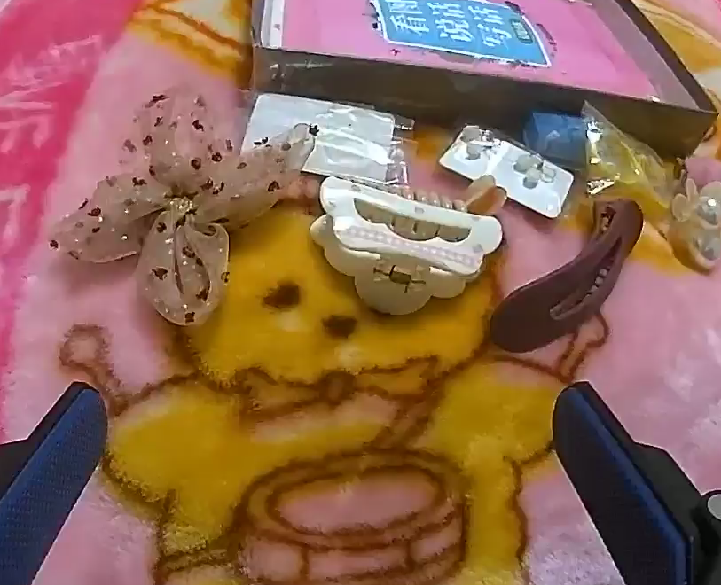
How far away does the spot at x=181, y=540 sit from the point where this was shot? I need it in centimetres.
17.2 cm.
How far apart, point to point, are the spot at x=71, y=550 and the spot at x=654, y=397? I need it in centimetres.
24.5 cm.
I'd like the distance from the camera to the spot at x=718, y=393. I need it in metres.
0.225 m.
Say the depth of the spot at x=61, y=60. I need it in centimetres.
29.0 cm.
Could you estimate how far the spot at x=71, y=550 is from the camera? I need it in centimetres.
16.2 cm.
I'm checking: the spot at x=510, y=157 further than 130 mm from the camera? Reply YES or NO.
YES.
